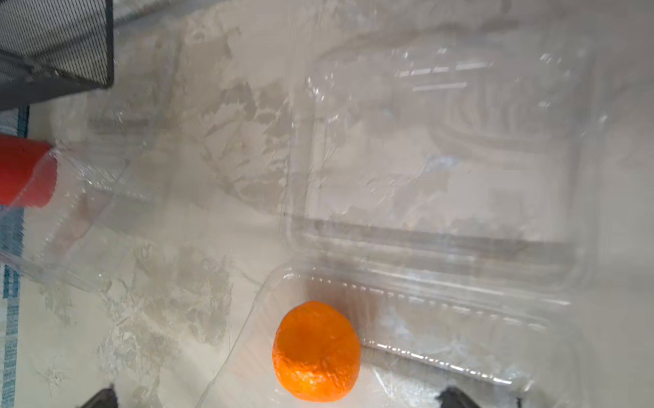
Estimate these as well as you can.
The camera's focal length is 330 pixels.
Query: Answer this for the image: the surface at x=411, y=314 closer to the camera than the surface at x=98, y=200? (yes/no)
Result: yes
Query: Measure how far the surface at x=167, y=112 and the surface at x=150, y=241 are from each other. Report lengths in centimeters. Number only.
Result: 12.6
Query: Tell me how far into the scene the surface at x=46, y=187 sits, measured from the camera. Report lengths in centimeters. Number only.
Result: 39.3
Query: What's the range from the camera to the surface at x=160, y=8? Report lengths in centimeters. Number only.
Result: 34.1
